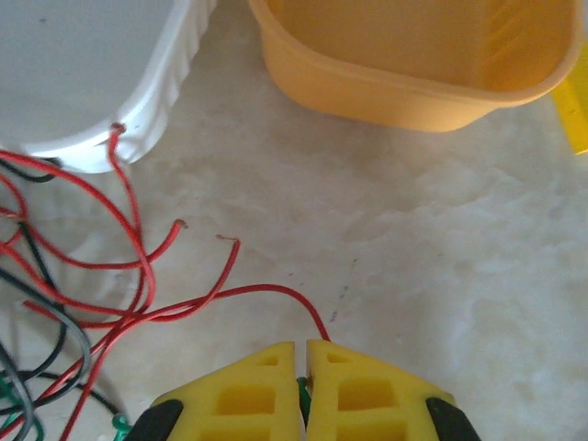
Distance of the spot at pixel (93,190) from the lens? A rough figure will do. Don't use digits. eighteen centimetres
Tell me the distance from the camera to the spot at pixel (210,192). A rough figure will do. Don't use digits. twenty centimetres
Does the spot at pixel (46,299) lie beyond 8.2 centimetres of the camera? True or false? true
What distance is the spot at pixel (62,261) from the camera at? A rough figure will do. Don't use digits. nineteen centimetres
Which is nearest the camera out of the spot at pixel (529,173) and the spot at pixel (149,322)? the spot at pixel (149,322)
